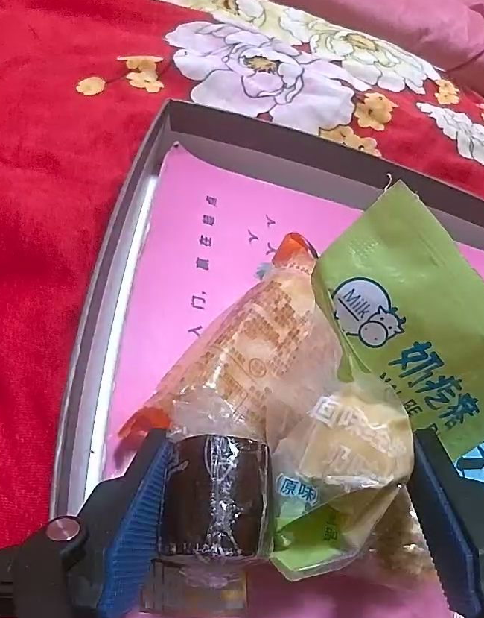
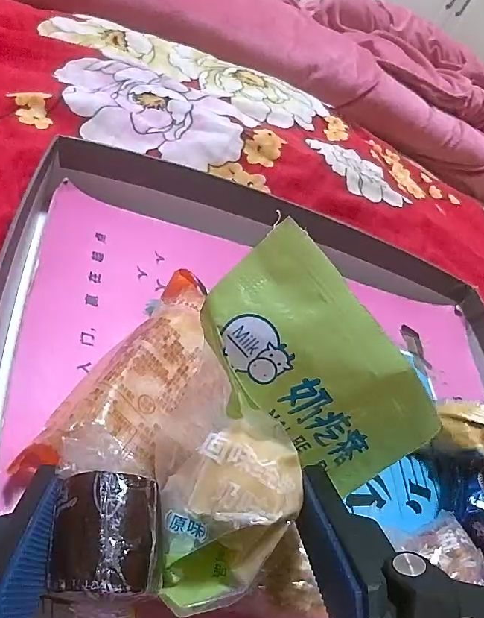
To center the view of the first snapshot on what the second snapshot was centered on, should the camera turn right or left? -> Right
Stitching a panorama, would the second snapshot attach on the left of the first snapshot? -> No
